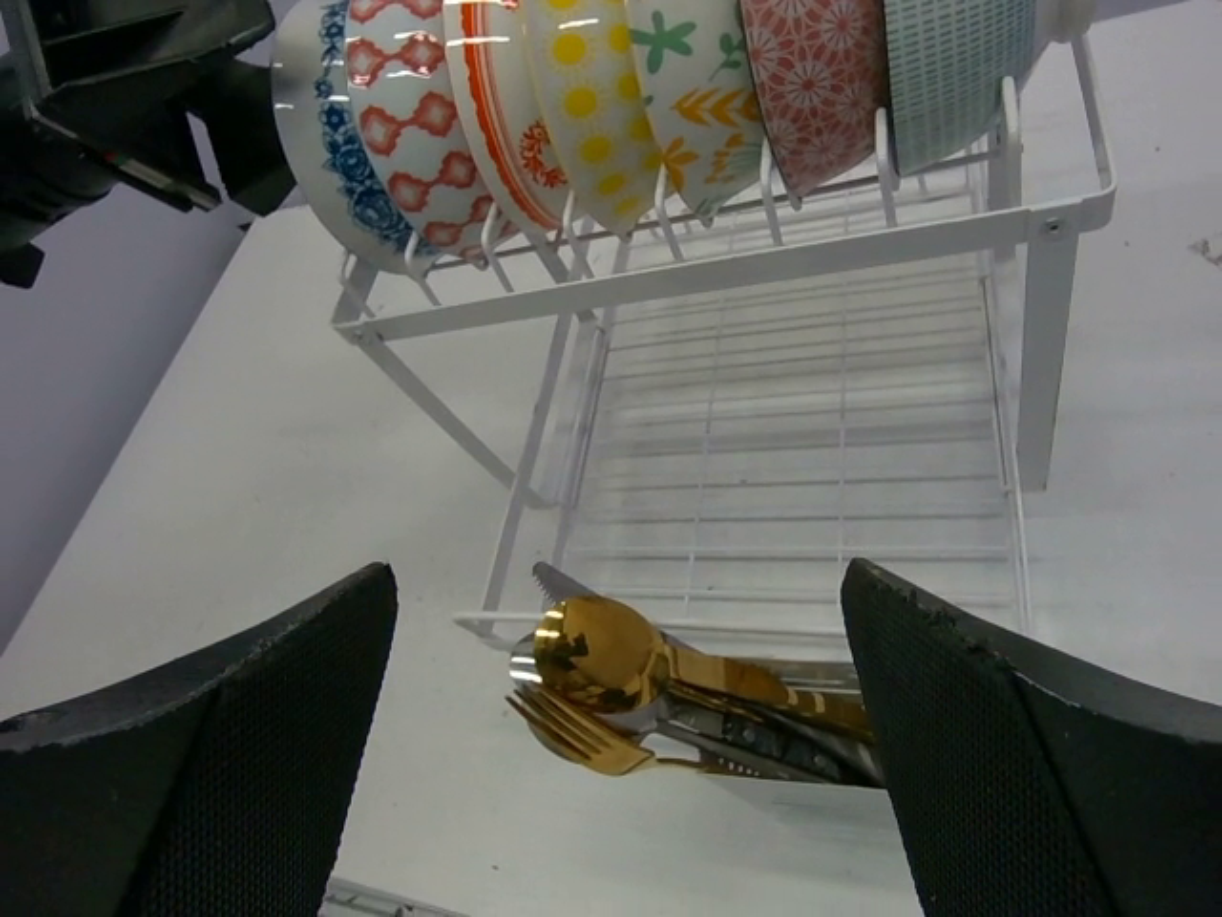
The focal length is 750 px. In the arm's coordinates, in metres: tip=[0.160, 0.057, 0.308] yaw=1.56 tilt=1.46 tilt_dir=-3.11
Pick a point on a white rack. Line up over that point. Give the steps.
White rack: pixel (783, 377)
Spot straight below the gripper: (820, 766)
Gap right in the image ≈ -0.003 m
Gap up in the image ≈ 0.279 m
Image right, in the arm's axes = (cos(yaw), sin(yaw)) = (cos(1.56), sin(1.56)) = (0.011, 1.000)
Image up, in the arm's axes = (-sin(yaw), cos(yaw)) = (-1.000, 0.011)
Move = gap right × image right + gap up × image up = -0.003 × (0.011, 1.000) + 0.279 × (-1.000, 0.011) = (-0.279, 0.000) m
Goal = tip + move = (0.160, 0.057) + (-0.279, 0.000) = (-0.119, 0.057) m
Distance to move = √((-0.279)² + 0.000²) = 0.279 m
Lined up before the move (within 0.02 m)? 0.279 ≥ 0.02, so no
